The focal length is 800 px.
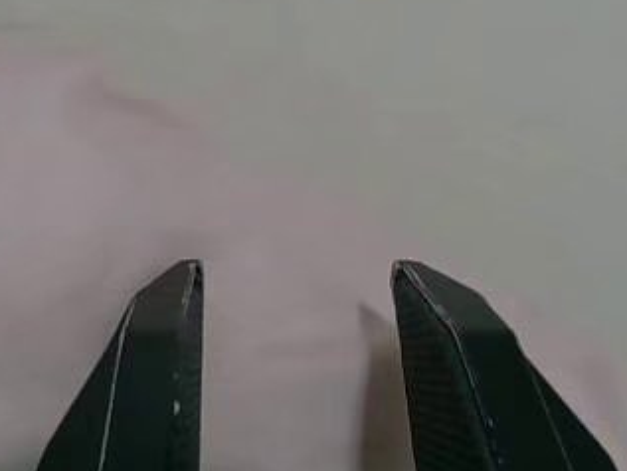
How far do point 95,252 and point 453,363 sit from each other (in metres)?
0.056

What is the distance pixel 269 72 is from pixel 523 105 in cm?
8.4

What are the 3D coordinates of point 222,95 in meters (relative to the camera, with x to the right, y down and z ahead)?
(-0.031, -0.047, 0.266)

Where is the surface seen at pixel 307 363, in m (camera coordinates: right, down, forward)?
(-0.001, 0.018, 0.116)

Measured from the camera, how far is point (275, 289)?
123 millimetres

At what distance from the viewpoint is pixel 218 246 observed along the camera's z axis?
0.125 meters

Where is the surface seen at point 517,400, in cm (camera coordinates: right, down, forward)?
(2.0, 1.6, 8.2)

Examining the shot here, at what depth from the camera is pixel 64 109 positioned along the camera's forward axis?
0.134 meters

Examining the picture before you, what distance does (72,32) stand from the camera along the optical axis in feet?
0.922

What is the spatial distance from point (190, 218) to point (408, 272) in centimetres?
4.0

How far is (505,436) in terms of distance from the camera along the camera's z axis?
7.8cm

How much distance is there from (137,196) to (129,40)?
0.560 ft

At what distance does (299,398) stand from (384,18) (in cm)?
20.0

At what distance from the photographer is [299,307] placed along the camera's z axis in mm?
121

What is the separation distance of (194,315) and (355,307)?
33 mm

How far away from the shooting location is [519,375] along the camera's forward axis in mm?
85

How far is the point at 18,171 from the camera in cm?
12.1

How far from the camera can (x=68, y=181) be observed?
12.2 centimetres
